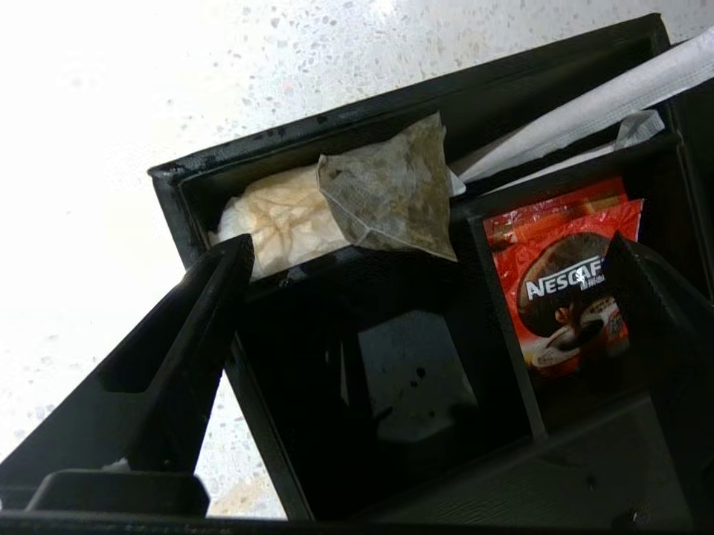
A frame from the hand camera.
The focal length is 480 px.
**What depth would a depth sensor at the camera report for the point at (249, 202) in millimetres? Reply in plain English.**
Roughly 133 millimeters.

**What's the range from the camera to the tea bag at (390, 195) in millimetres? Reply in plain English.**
Around 128 millimeters.

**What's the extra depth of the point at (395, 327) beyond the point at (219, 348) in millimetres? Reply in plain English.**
The gap is 106 millimeters.

